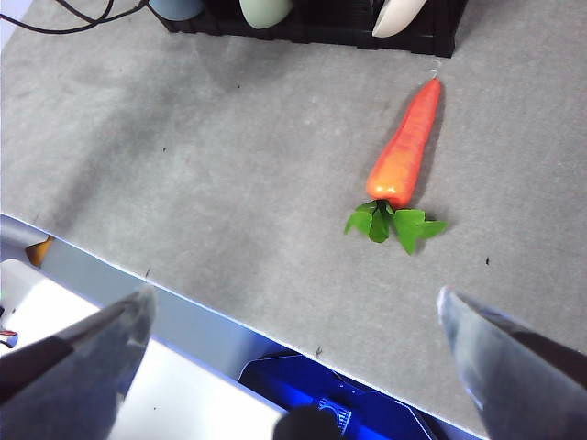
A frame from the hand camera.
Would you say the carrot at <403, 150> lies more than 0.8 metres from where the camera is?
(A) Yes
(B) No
(B)
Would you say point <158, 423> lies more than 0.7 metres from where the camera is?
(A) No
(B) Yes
(A)
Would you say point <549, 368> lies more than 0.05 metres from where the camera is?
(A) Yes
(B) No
(A)
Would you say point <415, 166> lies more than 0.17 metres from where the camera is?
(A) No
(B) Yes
(B)
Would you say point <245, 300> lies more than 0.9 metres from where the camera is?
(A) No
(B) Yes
(A)
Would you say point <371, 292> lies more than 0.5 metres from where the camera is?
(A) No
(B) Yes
(A)
